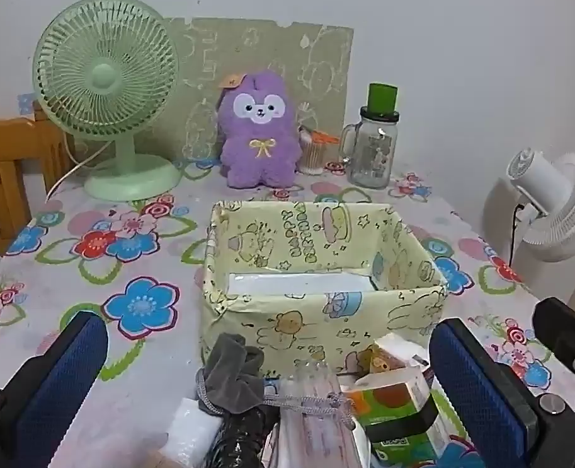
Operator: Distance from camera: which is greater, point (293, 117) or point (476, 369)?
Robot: point (293, 117)
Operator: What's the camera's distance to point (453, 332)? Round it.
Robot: roughly 10 cm
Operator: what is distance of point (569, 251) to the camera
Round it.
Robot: roughly 71 cm
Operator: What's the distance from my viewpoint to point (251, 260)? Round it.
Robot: roughly 42 cm
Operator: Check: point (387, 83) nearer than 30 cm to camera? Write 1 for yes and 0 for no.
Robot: 0
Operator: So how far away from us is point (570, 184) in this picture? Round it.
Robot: roughly 73 cm
